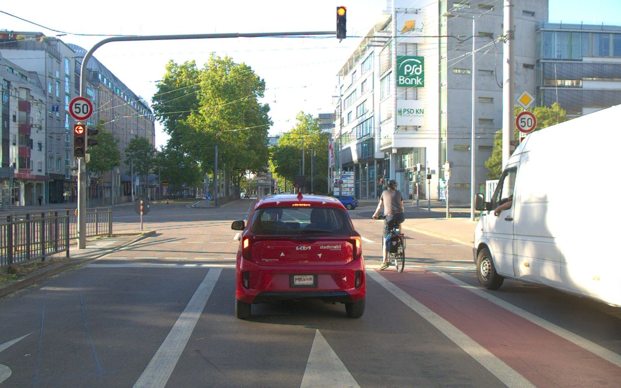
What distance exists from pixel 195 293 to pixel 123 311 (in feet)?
4.73

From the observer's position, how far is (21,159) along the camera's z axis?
225ft

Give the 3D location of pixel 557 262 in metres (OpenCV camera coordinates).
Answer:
(3.23, 0.85, 7.05)

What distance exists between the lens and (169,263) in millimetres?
11524

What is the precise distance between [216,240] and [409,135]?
54138mm

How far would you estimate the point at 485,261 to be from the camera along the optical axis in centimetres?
940

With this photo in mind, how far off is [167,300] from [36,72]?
80863mm

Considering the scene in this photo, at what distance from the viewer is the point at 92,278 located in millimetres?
9460

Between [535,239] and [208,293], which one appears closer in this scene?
[535,239]

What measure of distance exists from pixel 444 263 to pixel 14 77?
230 feet

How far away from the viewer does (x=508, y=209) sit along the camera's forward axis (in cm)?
847

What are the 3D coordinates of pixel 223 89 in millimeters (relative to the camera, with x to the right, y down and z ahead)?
(-10458, -11928, 64687)

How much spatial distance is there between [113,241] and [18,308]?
9.50 metres

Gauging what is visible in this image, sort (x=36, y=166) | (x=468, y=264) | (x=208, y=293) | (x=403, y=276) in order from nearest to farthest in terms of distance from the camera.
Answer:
(x=208, y=293) < (x=403, y=276) < (x=468, y=264) < (x=36, y=166)

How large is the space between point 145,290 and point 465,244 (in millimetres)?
11675

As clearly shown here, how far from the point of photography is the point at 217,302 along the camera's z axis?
24.7 feet

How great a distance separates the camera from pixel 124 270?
1057 centimetres

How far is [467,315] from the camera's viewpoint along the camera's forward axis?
22.9 ft

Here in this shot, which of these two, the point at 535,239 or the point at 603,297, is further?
the point at 535,239

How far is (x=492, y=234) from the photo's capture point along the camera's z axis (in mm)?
9058

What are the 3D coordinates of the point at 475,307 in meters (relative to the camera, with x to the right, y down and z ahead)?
(2.28, 1.50, 7.48)

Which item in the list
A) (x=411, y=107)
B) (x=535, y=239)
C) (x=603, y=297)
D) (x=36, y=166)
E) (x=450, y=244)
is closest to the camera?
(x=603, y=297)
